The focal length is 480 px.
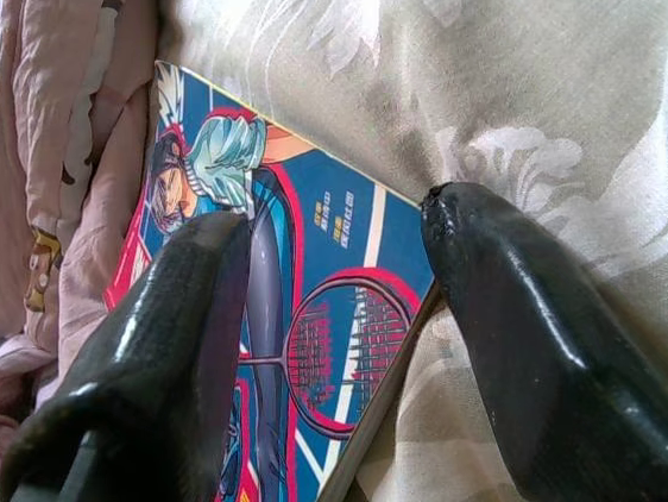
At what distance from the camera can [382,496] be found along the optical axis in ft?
0.339

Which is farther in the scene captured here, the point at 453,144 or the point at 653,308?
the point at 453,144

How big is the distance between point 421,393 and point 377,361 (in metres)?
0.017

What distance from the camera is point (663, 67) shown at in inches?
2.89

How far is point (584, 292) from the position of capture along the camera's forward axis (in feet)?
0.231

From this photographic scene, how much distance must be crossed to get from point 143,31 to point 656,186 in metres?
0.334

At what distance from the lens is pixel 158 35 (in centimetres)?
32.3

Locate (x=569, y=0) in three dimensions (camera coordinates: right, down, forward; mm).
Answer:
(43, -46, 85)

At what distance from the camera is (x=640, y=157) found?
0.076 meters

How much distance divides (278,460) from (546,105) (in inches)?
4.35

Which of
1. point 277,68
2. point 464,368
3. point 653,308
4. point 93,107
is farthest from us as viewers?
point 93,107

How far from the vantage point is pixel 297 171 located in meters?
0.144

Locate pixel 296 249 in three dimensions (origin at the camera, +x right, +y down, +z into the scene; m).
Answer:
(-0.011, -0.001, 0.140)

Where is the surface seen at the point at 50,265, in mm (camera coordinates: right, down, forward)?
(-196, 10, 333)

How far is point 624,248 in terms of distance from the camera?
7.5 centimetres

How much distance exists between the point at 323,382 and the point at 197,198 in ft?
0.369

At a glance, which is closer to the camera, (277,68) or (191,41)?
(277,68)

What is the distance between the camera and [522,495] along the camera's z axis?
7.8cm

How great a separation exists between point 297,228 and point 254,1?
10.2cm

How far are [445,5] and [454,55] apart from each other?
0.013 meters

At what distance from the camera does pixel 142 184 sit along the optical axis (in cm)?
31.2

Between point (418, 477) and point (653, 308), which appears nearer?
point (653, 308)

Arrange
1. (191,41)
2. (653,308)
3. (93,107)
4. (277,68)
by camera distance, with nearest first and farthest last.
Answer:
(653,308)
(277,68)
(191,41)
(93,107)
